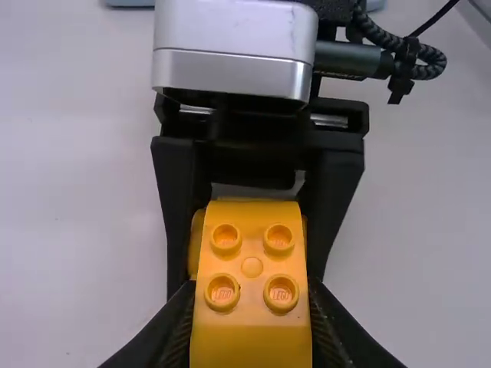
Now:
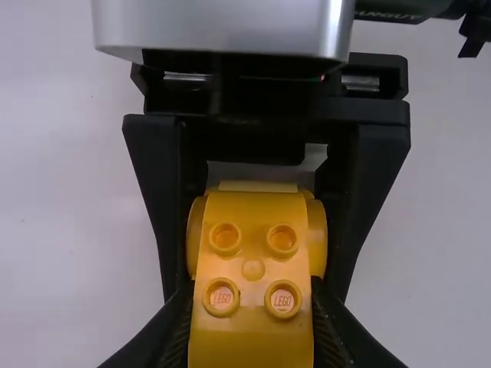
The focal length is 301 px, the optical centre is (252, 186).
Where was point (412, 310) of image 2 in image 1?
[386, 301]
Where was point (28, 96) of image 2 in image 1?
[71, 125]
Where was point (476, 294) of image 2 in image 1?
[440, 289]
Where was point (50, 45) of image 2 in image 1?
[90, 86]
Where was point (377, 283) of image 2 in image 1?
[357, 279]
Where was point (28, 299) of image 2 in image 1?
[65, 283]
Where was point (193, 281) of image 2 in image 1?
on the gripper
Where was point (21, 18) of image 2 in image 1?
[68, 65]
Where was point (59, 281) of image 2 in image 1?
[91, 270]
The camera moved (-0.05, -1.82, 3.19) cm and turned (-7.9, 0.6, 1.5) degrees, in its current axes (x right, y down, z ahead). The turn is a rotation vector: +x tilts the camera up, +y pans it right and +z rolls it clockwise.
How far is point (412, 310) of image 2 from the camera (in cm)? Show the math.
Same point in image 1: (386, 301)
Lens distortion: small
Without the rotation = (386, 301) rotated by (7.9, -0.6, -1.5) degrees = (379, 252)
Shift in y = 252 - 310 = -58 px
Pixels from centre = 252 - 186 = 66 px
Depth = (focal length * move down - pixels from centre * move ahead) / shift = (301 * (-1.82) - 66 * 3.19) / (-58) = (-547.82 - 210.54) / (-58) = -758.36 / (-58) = 13.1 cm
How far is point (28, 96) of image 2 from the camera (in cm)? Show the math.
Same point in image 1: (71, 125)
Lens distortion: small
Without the rotation = (71, 125) rotated by (7.9, -0.6, -1.5) degrees = (58, 85)
Shift in x = 58 - 28 = 30 px
Pixels from centre = 58 - 252 = -194 px
Depth = (focal length * move right - pixels from centre * move ahead) / shift = (301 * (-0.05) - (-194) * 3.19) / 30 = (-15.05 - (-618.86)) / 30 = 603.81 / 30 = 20.1 cm
